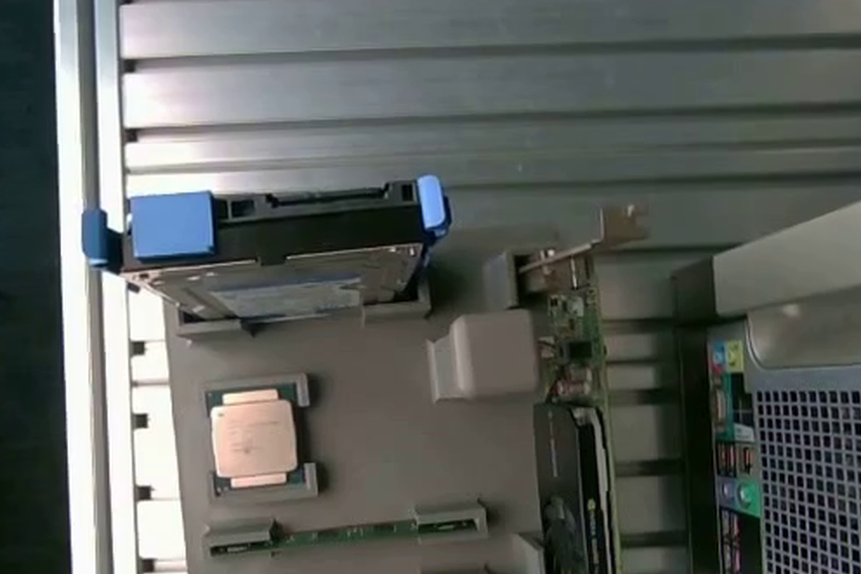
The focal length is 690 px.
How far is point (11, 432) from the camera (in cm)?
122.4
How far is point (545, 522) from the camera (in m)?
0.34
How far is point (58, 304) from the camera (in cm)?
123.6
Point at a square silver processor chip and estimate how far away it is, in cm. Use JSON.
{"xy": [252, 434], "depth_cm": 35.5}
